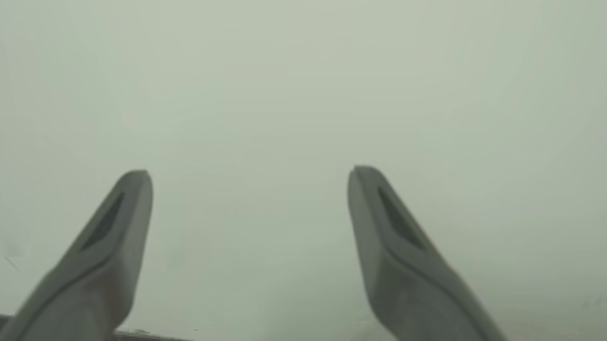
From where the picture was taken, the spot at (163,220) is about 691 mm away.
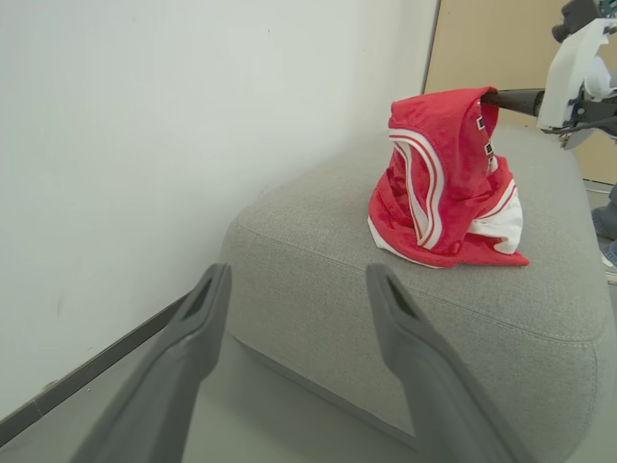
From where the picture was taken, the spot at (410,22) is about 1572 mm away.
